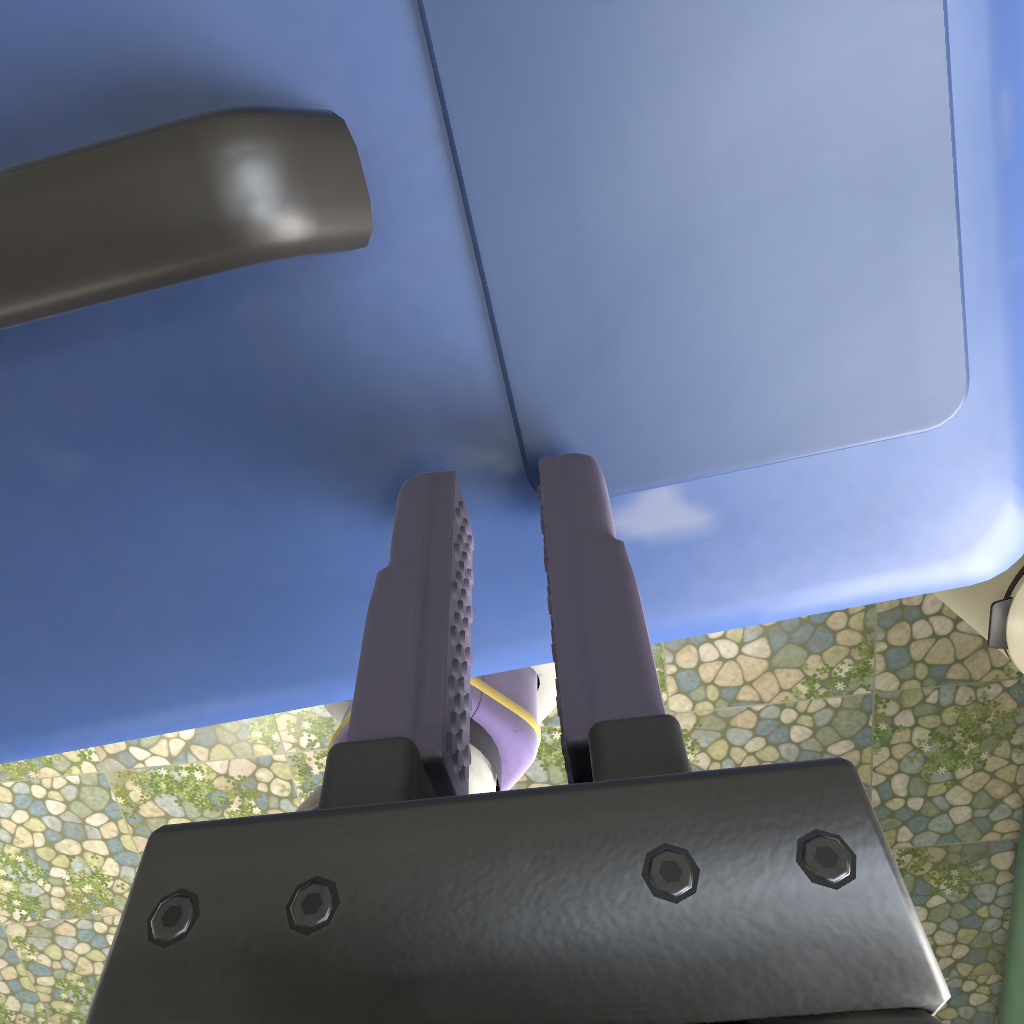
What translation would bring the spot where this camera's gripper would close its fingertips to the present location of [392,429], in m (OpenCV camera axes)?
(-0.021, -0.013, 0.004)

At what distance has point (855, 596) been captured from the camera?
5.54 inches

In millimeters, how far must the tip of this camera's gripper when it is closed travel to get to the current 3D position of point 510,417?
15

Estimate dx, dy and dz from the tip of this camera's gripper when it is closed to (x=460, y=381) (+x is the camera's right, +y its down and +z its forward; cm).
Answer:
(-0.8, -2.1, 0.1)

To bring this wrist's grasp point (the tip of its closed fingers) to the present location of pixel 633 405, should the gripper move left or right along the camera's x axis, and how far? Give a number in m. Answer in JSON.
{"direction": "right", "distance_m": 0.023}

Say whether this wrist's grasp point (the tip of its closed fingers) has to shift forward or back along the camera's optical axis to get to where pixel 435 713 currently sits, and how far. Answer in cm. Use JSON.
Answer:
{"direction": "back", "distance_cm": 4.2}

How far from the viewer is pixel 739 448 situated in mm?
130

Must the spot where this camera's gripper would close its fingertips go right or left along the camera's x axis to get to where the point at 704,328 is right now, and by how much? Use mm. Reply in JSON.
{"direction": "right", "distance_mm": 35}

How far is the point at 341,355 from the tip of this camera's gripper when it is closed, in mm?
40

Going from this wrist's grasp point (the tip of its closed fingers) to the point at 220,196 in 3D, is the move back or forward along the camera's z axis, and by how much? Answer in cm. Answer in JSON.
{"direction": "back", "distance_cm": 2.4}

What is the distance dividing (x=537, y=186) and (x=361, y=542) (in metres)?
0.07

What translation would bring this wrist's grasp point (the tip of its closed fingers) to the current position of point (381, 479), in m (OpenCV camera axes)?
(-0.024, -0.004, 0.006)

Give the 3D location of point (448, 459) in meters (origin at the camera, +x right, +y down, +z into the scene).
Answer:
(-0.012, -0.010, 0.135)

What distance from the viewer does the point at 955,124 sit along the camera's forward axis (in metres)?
0.12

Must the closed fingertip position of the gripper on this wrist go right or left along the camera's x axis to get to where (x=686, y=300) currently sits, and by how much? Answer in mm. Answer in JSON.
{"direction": "right", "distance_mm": 32}

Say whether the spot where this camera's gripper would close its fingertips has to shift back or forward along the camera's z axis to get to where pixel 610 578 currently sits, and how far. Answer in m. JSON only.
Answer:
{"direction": "back", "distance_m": 0.031}

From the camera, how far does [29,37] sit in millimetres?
119

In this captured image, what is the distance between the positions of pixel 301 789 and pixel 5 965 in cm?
95.9

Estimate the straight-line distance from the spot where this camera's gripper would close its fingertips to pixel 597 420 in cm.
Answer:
2.2

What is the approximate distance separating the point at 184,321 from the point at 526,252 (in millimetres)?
64
